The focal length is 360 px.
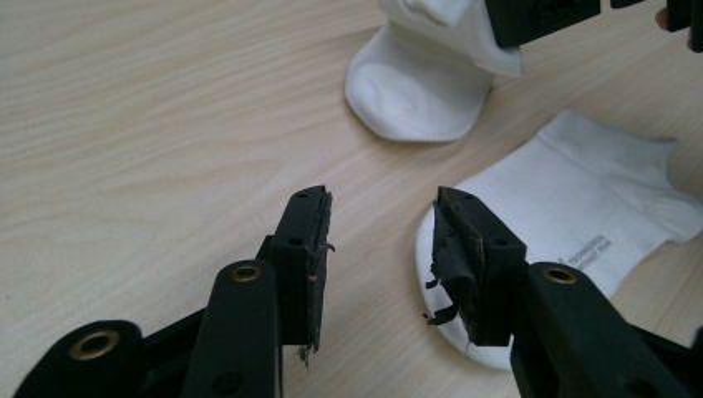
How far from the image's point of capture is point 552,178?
0.633 ft

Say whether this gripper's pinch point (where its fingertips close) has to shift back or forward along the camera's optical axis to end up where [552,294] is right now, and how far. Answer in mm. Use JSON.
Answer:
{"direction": "back", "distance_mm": 48}

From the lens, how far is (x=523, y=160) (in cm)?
19.5

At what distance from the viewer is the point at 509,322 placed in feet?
0.249

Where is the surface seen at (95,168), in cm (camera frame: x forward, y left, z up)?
(14.9, 10.7, 1.3)

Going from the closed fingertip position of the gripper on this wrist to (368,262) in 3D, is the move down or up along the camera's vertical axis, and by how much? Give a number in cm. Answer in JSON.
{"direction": "down", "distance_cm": 2.5}

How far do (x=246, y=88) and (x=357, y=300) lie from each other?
0.409 feet

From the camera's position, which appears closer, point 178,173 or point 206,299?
point 206,299

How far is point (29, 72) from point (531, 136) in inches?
10.44

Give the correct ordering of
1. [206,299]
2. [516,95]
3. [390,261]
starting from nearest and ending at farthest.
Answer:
[206,299] < [390,261] < [516,95]

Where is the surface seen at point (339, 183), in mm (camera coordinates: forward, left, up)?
(169, 6, 8)

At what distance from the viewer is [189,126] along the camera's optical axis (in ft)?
0.558

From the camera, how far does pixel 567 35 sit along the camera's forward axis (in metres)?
0.297

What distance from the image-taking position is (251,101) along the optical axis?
18.6cm

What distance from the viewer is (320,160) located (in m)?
0.175

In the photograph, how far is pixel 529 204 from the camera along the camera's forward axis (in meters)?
0.181

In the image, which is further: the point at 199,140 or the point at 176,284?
the point at 199,140

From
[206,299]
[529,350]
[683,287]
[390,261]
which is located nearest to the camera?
[529,350]

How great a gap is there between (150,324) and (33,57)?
150 millimetres

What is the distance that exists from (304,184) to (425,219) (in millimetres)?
57

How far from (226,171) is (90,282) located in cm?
6.5

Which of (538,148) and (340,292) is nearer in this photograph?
(340,292)

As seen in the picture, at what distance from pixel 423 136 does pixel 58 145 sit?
6.56 inches

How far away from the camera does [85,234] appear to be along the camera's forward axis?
0.440 feet

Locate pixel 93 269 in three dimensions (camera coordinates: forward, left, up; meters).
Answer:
(0.128, 0.093, -0.025)

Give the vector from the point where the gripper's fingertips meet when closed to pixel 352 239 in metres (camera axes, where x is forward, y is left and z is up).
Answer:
(0.044, 0.010, -0.015)

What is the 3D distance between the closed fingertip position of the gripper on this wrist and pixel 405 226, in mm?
55
